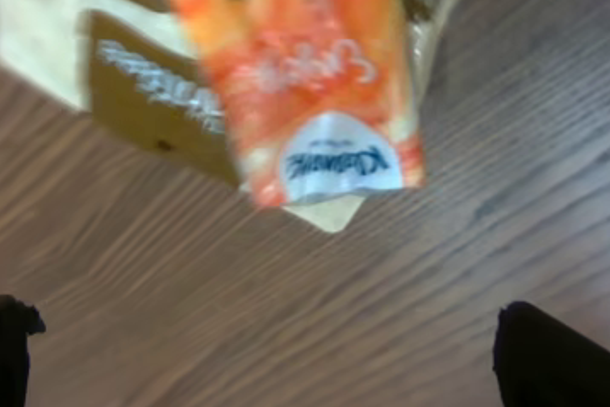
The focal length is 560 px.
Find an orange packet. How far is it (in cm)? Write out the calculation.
Pixel: (288, 9)
Edges: (211, 88), (404, 46)
Apparent size = sqrt((404 - 211)**2 + (88 - 46)**2) = 198 px
Physical size ~ 5.0 cm
Depth = focal length * physical size / apparent size = 560 * 5.0 / 198 = 14.1 cm
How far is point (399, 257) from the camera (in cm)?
22.5
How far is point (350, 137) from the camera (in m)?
0.148
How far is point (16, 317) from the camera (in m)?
0.089
